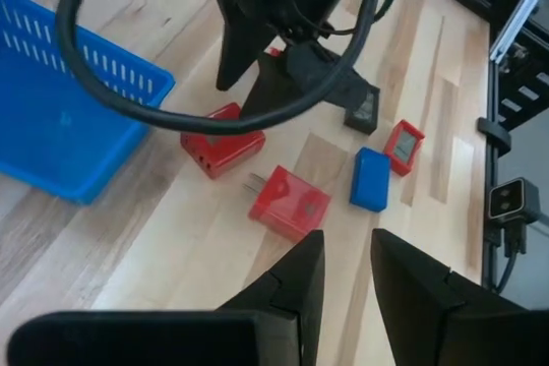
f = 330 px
Tell me the distance from the viewpoint to the red block at (291, 206).
(a) 14.0 cm
(b) 27.8 cm
b
In which lateral direction, left or right, does the blue basket at (67, 141) sit relative to the gripper?
(a) left
(b) right
a
The blue basket at (67, 141) — how far ahead of the fingertips along the approach axis?
(a) 8.7 cm
(b) 15.0 cm
b
